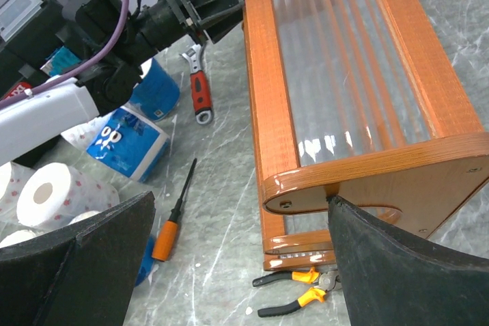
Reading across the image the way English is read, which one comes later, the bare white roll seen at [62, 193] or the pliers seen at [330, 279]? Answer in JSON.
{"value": "the pliers"}

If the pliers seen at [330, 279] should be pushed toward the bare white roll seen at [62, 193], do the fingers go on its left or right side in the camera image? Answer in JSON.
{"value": "right"}

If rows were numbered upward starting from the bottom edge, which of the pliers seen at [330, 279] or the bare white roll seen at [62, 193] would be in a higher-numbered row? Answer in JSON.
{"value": "the bare white roll"}

